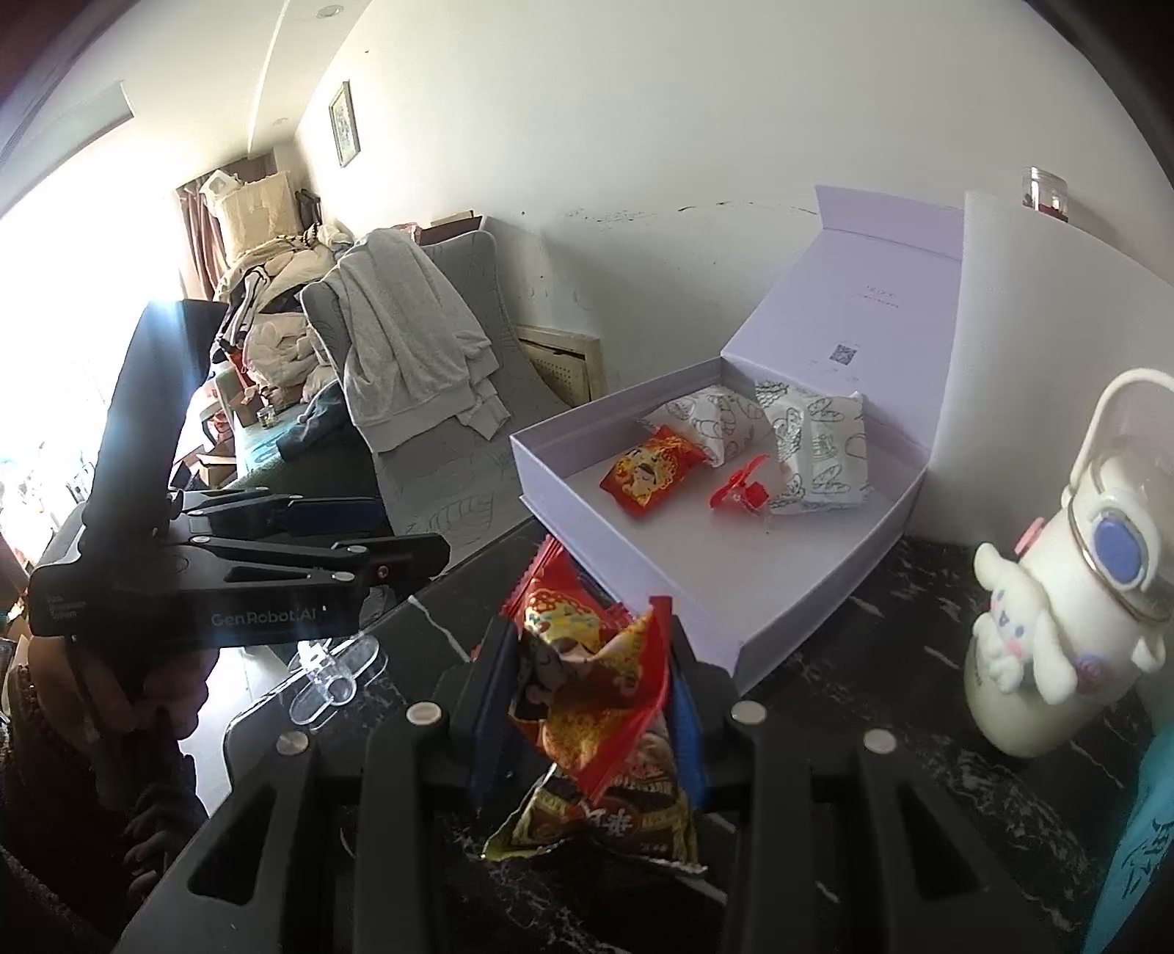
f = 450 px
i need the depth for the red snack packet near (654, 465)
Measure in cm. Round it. Estimated at 32cm.
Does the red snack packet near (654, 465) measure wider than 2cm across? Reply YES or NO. YES.
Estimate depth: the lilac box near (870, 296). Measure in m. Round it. Maybe 0.32m.
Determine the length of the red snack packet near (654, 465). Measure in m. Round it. Looks like 0.07m.
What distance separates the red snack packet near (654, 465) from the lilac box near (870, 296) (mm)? About 266mm, straight-line.
